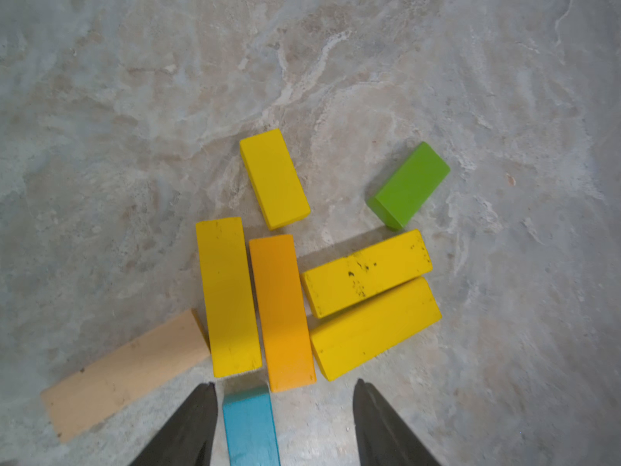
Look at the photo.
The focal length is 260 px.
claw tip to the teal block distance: 8.6 centimeters.
